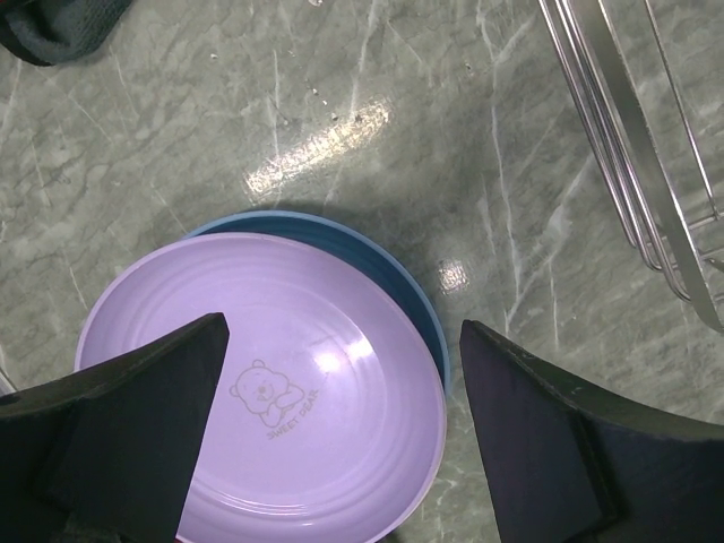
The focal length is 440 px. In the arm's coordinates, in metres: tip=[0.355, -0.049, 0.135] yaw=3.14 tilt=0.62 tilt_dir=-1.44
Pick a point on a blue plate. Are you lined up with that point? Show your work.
Blue plate: at (325, 234)
Spot straight below the gripper: (361, 277)
Error right in the picture ≈ -0.023 m
Error up in the picture ≈ 0.014 m
Picture right, in the arm's axes = (cos(yaw), sin(yaw)) = (cos(3.14), sin(3.14)) = (-1.000, 0.002)
Picture up, in the arm's axes = (-sin(yaw), cos(yaw)) = (-0.002, -1.000)
Move = error right · picture right + error up · picture up = -0.023 · (-1.000, 0.002) + 0.014 · (-0.002, -1.000) = (0.023, -0.014) m
Target = tip + move = (0.355, -0.049) + (0.023, -0.014) = (0.378, -0.063) m
Distance to move = √(0.023² + (-0.014)²) = 0.027 m
Lined up (within 0.02 m)? 0.027 ≥ 0.02, so no
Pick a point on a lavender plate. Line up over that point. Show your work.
Lavender plate: at (325, 434)
Spot straight below the gripper: (361, 277)
Error right in the picture ≈ -0.022 m
Error up in the picture ≈ -0.102 m
Picture right, in the arm's axes = (cos(yaw), sin(yaw)) = (cos(3.14), sin(3.14)) = (-1.000, 0.002)
Picture up, in the arm's axes = (-sin(yaw), cos(yaw)) = (-0.002, -1.000)
Move = error right · picture right + error up · picture up = -0.022 · (-1.000, 0.002) + (-0.102) · (-0.002, -1.000) = (0.022, 0.102) m
Target = tip + move = (0.355, -0.049) + (0.022, 0.102) = (0.377, 0.053) m
Distance to move = √(0.022² + 0.102²) = 0.104 m
Lined up before the move (within 0.02 m)? 0.104 ≥ 0.02, so no
